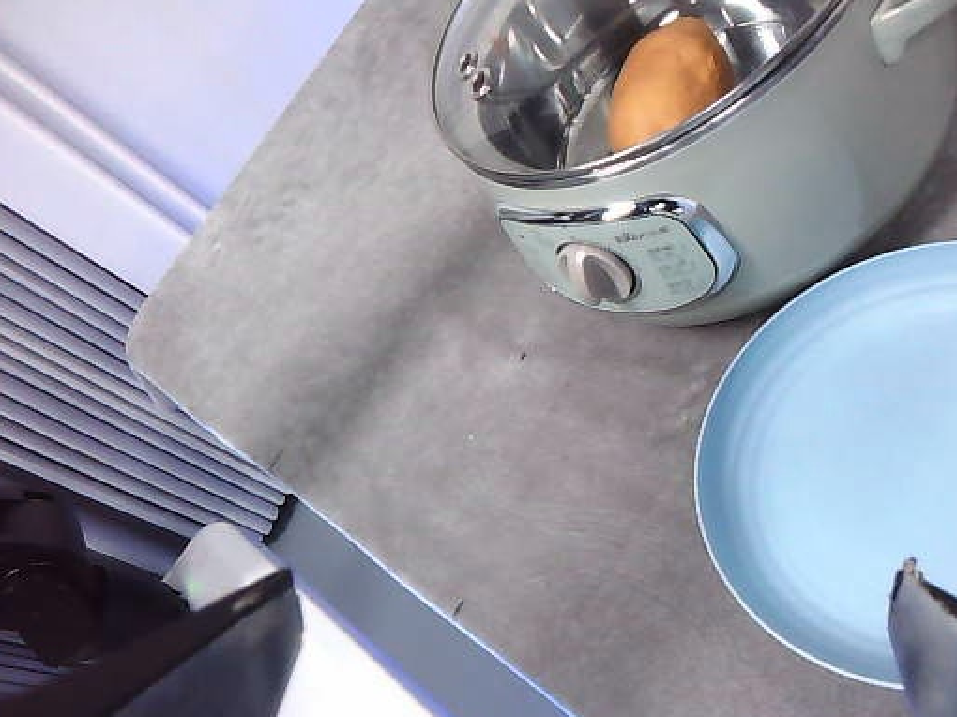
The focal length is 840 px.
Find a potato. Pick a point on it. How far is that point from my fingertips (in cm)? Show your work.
Where the fingertips would meet: at (597, 592), depth ≈ 13.4 cm
Potato: at (678, 70), depth ≈ 40.5 cm
Ahead = object depth − fingertip depth = 40.5 − 13.4 = 27.1 cm
Right of the fingertips ≈ 3.8 cm
Down from the fingertips ≈ -19.7 cm
Straight-line distance = √(ahead² + right² + down²) = √(27.1² + 3.8² + (-19.7)²) = 33.7 cm
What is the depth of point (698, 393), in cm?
45.0
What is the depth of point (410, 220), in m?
0.652
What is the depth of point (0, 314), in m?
1.287
